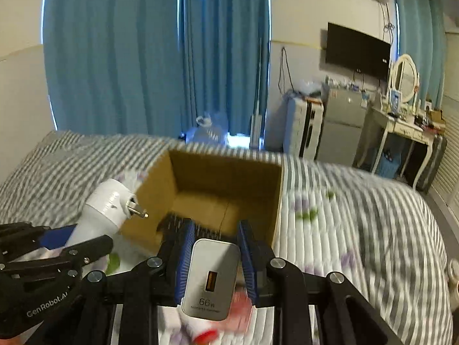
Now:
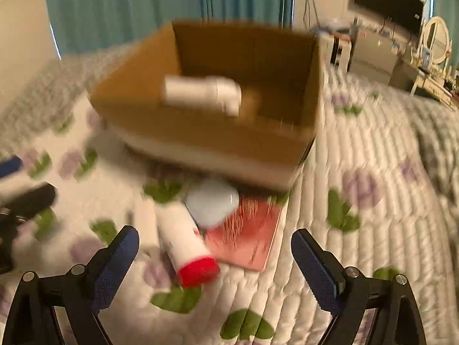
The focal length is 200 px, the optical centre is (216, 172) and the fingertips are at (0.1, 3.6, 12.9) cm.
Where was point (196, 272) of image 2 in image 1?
[206, 337]
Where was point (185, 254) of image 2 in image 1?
[198, 328]
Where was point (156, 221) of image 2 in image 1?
[176, 311]
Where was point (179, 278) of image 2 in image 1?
[194, 342]
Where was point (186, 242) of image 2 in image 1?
[197, 322]
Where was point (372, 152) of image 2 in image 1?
[321, 250]
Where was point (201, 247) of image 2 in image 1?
[207, 324]
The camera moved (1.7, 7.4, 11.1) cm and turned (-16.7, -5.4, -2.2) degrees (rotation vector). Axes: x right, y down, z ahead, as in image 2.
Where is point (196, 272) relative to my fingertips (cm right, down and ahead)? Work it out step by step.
Same point in image 1: (206, 337)
Lens distortion: too large to triangulate
Depth by eye ≈ 14.3 cm
Right of the camera ≈ -1.6 cm
Down from the camera ≈ 7.8 cm
Offset = (right, down, depth) − fingertips = (-1.6, 7.8, 14.3) − (0.1, 3.6, 12.9) = (-1.7, 4.2, 1.4) cm
If I closed now, would that point be between the fingertips? no
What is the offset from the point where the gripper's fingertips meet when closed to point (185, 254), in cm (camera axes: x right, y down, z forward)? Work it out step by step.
Same point in image 1: (198, 328)
Lens distortion: too large to triangulate
Depth by eye ≈ 15.1 cm
Right of the camera ≈ -2.5 cm
Down from the camera ≈ 6.6 cm
Offset = (right, down, depth) − fingertips = (-2.5, 6.6, 15.1) − (0.1, 3.6, 12.9) = (-2.6, 3.0, 2.2) cm
If I closed now, would that point be between the fingertips? no
